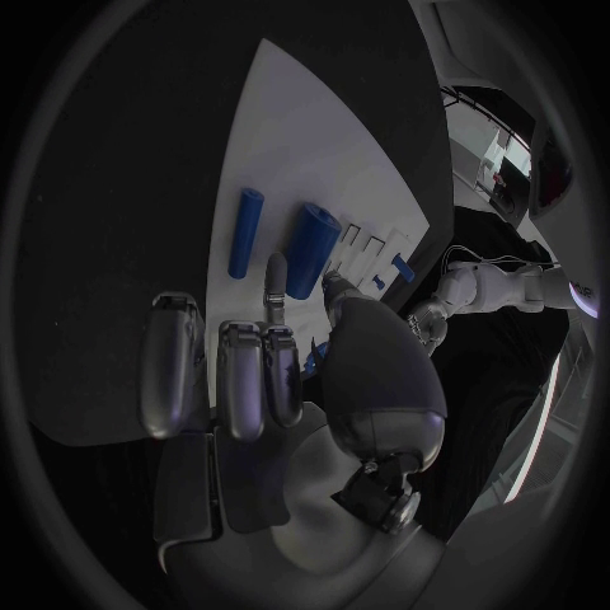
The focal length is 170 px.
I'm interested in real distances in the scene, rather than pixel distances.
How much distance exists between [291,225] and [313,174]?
0.113 ft

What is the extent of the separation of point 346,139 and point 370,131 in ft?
0.087

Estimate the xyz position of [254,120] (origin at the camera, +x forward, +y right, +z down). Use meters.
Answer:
(0.066, -0.023, -0.075)

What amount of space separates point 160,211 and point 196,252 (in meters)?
0.034

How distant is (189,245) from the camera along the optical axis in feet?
0.315

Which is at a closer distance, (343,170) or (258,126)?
(258,126)

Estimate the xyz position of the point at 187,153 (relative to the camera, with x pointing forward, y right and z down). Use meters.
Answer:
(0.062, -0.057, -0.061)

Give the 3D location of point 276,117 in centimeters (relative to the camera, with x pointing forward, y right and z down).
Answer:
(7.0, -1.3, -8.0)

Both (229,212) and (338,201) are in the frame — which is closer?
(229,212)

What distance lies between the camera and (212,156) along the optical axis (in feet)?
0.230

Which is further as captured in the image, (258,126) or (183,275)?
(183,275)

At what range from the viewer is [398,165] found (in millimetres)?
141

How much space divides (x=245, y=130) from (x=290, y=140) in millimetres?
27

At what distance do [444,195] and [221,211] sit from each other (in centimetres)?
41.3

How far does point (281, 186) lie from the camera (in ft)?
0.326

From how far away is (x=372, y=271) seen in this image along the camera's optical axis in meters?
0.261

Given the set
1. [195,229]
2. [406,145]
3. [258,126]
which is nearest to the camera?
[258,126]

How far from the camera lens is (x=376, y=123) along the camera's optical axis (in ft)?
0.325

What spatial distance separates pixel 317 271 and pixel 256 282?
0.051 meters

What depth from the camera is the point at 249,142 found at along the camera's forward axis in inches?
2.88

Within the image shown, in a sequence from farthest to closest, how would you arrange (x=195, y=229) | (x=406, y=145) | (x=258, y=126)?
(x=406, y=145) → (x=195, y=229) → (x=258, y=126)

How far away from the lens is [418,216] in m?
0.244

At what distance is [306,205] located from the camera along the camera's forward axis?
11.3 cm
